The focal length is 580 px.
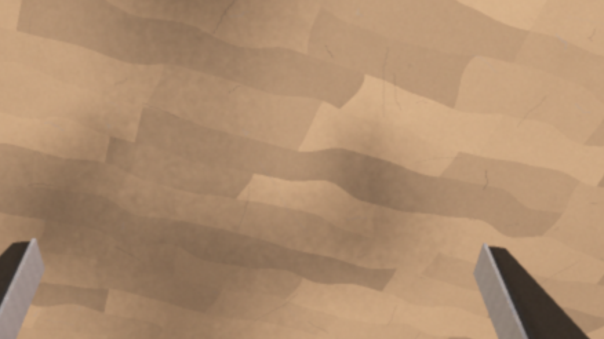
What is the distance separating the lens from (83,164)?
23.1 centimetres

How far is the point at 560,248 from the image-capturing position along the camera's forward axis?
0.276 m

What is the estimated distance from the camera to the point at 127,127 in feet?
0.727

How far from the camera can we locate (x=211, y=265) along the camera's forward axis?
26.9cm

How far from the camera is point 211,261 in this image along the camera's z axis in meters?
0.268

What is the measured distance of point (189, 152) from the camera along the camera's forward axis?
0.756ft

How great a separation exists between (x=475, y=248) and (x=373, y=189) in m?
0.062

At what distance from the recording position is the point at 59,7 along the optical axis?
0.627 ft

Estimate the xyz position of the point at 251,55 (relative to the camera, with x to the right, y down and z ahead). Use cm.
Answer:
(-1.8, -4.1, 20.7)

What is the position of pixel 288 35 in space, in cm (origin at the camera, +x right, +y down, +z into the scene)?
(-0.5, -4.8, 20.3)

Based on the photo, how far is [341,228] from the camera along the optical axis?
26.0 cm

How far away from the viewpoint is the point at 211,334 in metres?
0.299

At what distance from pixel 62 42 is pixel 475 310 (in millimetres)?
230

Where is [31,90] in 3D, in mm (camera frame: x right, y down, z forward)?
(-101, -29, 209)
